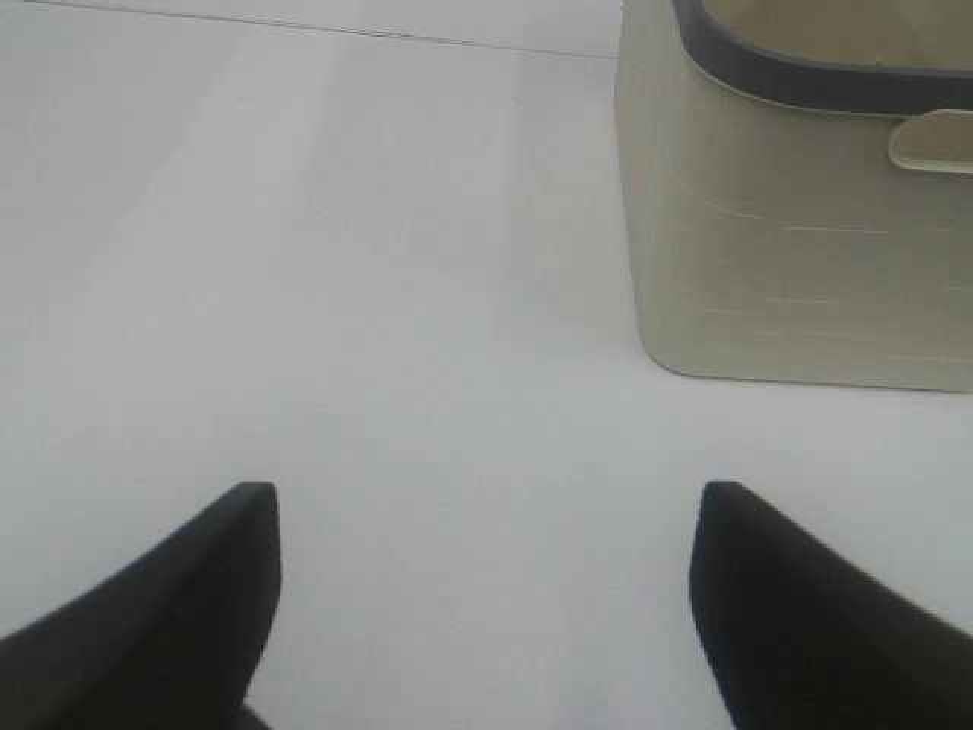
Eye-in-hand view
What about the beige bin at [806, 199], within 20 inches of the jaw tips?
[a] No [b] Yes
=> b
